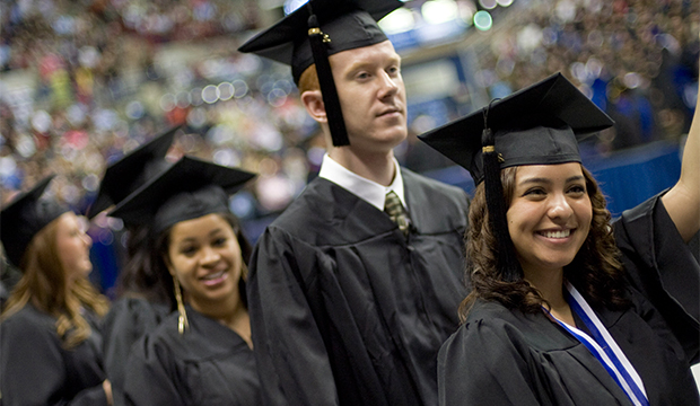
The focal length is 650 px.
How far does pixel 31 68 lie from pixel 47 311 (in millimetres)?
16121

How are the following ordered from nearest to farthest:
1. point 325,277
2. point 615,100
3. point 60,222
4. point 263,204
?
point 325,277 → point 60,222 → point 615,100 → point 263,204

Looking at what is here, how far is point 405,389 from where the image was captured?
6.70 ft

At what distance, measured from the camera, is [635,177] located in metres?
6.34

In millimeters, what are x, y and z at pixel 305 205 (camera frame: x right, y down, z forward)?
(-154, 10, 2258)

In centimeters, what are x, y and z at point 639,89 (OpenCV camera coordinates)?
(326, -128, 736)

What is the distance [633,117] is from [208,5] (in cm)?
1646

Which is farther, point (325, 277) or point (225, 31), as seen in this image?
point (225, 31)

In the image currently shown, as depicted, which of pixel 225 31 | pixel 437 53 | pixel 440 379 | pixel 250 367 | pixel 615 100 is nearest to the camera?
pixel 440 379

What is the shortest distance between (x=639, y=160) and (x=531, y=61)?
5023mm

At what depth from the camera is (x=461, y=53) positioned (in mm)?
16375

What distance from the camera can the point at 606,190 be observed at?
256 inches

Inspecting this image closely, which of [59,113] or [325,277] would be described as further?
[59,113]

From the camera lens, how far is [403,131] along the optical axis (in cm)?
224

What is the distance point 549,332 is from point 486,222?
1.01ft

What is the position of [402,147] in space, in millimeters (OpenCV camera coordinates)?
(944, -1005, 11758)

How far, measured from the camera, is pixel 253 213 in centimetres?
1062

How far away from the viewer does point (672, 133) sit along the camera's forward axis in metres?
6.98

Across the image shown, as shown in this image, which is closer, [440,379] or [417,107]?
[440,379]

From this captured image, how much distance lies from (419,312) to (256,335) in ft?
1.79

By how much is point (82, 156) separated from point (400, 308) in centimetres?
1341

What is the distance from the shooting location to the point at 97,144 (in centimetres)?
1466

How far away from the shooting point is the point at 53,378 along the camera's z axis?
294cm
